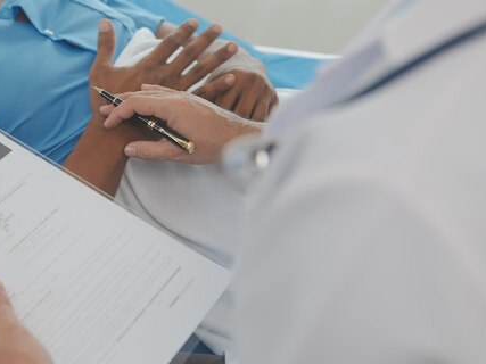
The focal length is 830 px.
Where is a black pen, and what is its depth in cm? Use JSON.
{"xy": [153, 124], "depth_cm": 98.5}
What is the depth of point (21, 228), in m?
0.88
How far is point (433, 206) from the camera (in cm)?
51.2
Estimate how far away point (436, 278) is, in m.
0.52
